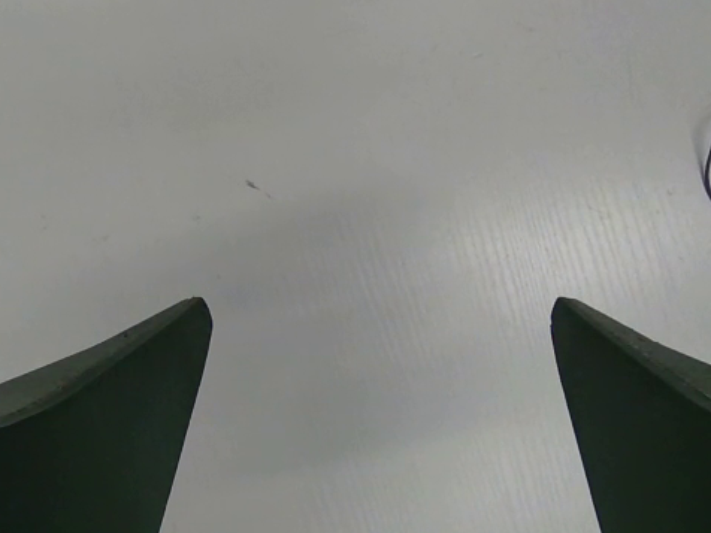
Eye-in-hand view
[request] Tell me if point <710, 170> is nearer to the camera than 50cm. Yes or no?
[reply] Yes.
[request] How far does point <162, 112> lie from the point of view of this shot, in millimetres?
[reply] 312mm.
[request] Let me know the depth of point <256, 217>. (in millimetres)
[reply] 307mm.
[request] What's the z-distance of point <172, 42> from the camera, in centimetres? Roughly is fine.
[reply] 31cm.
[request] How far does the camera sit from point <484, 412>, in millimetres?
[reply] 295mm.
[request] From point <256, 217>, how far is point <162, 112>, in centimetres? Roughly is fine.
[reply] 8cm.
